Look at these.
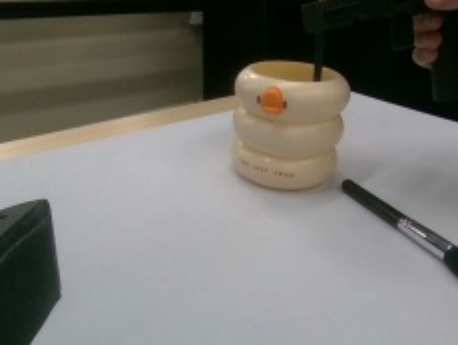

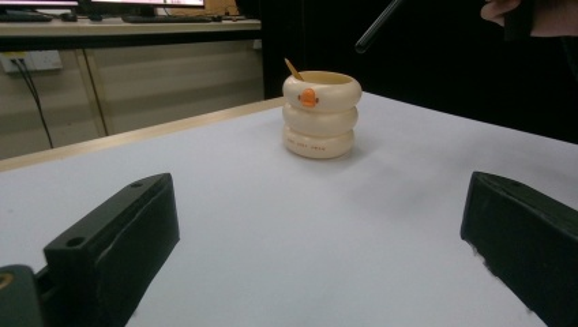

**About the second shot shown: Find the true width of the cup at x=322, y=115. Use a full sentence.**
In reality, the cup at x=322, y=115 is 9.3 centimetres wide.

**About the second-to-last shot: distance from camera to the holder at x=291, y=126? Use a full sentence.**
Seen from the camera, the holder at x=291, y=126 lies at a depth of 36.2 centimetres.

